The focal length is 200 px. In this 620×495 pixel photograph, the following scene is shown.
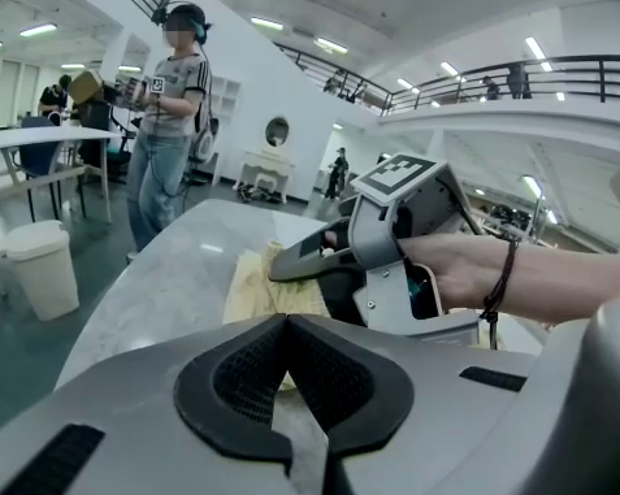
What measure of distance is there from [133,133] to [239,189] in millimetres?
1953

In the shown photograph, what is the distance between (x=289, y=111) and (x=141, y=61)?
136.29 inches

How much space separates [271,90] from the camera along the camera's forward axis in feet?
9.392

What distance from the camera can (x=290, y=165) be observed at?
3339 millimetres

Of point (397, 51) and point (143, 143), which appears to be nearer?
point (143, 143)

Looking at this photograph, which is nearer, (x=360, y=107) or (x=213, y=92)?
(x=213, y=92)

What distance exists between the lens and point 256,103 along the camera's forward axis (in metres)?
2.900

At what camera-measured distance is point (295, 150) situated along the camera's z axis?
3.572 metres

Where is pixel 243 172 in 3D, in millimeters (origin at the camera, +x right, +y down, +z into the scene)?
(-1195, -1363, 3255)

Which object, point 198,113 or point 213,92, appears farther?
point 213,92

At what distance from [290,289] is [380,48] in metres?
8.534

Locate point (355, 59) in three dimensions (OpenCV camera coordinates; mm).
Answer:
(2074, -7317, 5677)

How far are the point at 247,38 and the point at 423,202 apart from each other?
438.5 cm

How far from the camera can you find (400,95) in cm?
467.2

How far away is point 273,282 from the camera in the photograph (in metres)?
0.207

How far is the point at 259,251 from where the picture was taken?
358mm

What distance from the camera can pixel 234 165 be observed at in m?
3.344

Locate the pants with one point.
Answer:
(250, 285)
